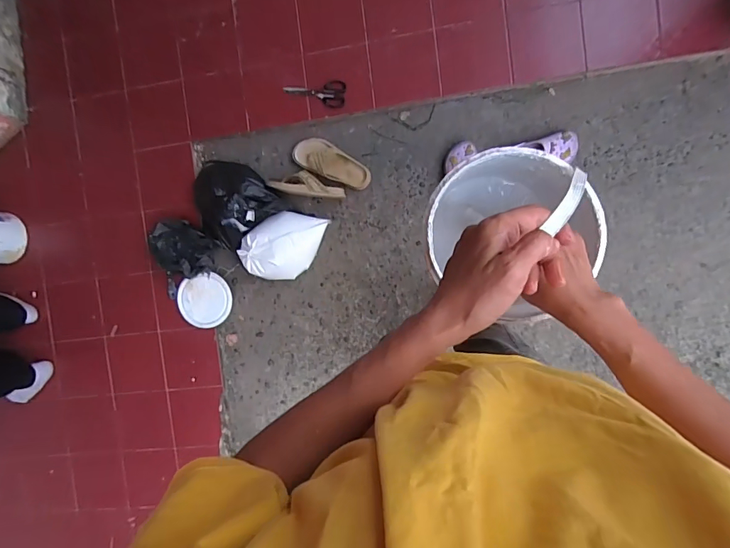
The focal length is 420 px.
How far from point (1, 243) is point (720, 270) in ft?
7.418

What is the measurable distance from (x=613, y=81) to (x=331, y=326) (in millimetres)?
1119

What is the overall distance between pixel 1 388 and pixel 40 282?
1.204 ft

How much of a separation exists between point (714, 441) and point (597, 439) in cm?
14.5

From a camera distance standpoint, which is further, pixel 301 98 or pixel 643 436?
pixel 301 98

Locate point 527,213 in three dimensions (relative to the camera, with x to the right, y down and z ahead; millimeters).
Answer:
(120, -45, 308)

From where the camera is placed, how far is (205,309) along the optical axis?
1.393 m

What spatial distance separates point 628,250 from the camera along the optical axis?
1.248 m

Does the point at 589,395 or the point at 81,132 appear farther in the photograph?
the point at 81,132

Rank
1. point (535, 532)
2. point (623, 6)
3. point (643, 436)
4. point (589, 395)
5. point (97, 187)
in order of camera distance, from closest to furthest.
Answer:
point (535, 532) → point (643, 436) → point (589, 395) → point (623, 6) → point (97, 187)

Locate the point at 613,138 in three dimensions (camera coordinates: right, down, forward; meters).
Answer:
(0.736, -0.400, 1.233)

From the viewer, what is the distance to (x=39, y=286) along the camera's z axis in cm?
148.8

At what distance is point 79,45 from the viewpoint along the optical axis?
1.398m

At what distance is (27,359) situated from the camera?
1.426m

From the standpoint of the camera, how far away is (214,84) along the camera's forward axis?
135.9cm

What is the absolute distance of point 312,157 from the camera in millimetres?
1326

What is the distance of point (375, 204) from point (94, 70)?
1048mm

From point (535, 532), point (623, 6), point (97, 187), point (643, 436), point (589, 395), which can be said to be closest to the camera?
point (535, 532)

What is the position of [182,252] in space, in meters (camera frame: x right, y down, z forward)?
(-0.603, -0.071, 1.375)

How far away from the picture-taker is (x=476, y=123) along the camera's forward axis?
50.24 inches

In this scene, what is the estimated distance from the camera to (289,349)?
141.3cm

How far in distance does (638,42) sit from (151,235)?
1596mm
